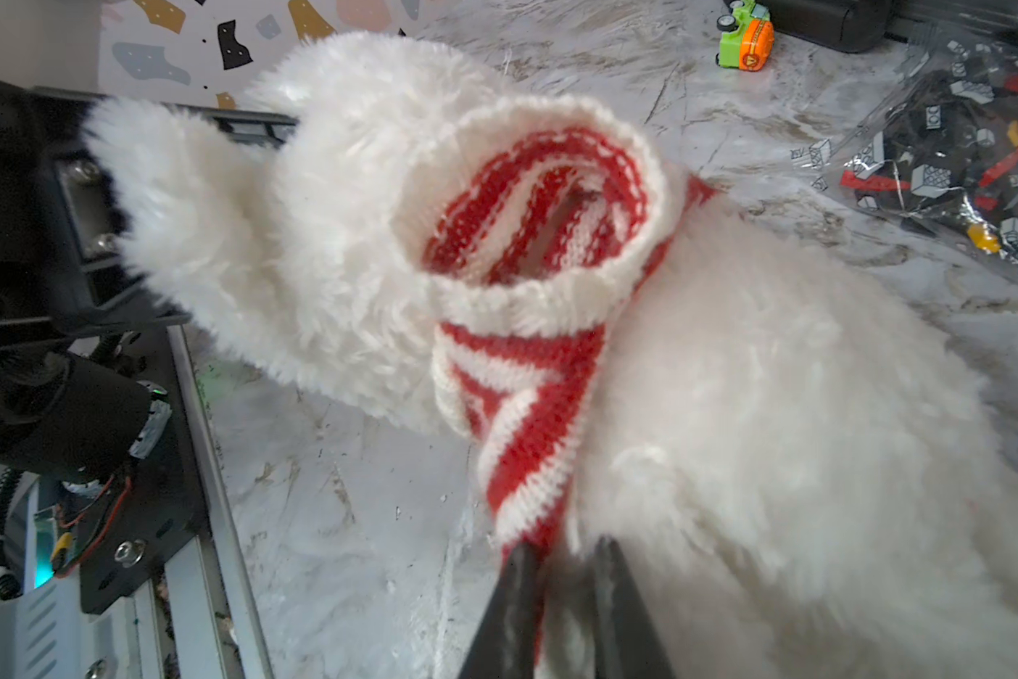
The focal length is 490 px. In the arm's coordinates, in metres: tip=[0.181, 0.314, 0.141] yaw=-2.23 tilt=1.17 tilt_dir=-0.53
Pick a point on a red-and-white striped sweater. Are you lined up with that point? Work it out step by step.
Red-and-white striped sweater: at (536, 371)
Going straight down, the gripper lands at: (560, 566)
Gap right in the picture ≈ 0.004 m
Gap up in the picture ≈ 0.024 m
Picture right, in the arm's axes = (cos(yaw), sin(yaw)) = (cos(-2.23), sin(-2.23)) = (-0.612, -0.790)
Picture up, in the arm's axes = (-sin(yaw), cos(yaw)) = (0.790, -0.612)
Move = gap right × picture right + gap up × picture up = 0.004 × (-0.612, -0.790) + 0.024 × (0.790, -0.612) = (0.017, -0.018) m
Goal = tip + move = (0.181, 0.314) + (0.017, -0.018) = (0.198, 0.296) m
Distance to move = √(0.017² + (-0.018)²) = 0.025 m
Lined up (within 0.02 m)? 0.025 ≥ 0.02, so no
